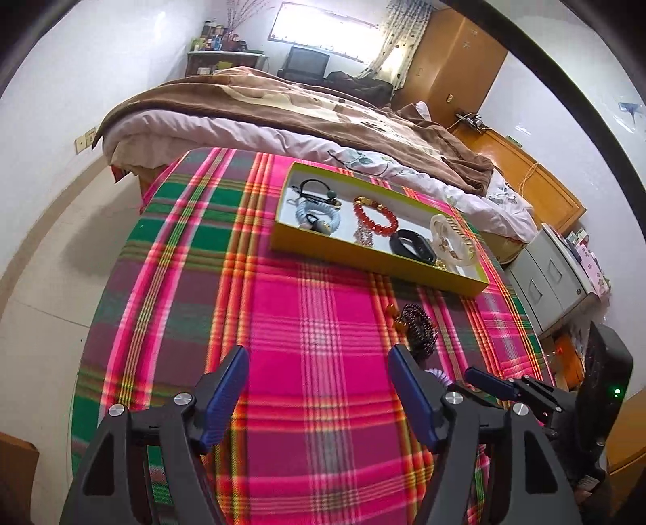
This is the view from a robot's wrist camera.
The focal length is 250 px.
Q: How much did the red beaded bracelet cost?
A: The photo can't tell us.
Q: Tell me how far into the scene the surface at (430, 236) sits, measured from the camera.
A: 35.7 centimeters.
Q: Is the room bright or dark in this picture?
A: The room is bright, with daylight showing at the window.
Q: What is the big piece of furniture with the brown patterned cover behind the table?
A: It is a bed.
Q: How far is the surface at (368, 305) from where the picture was taken?
A: 23.3 centimeters.
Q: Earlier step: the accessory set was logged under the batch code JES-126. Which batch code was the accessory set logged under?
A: It was logged under the batch code JES-126.
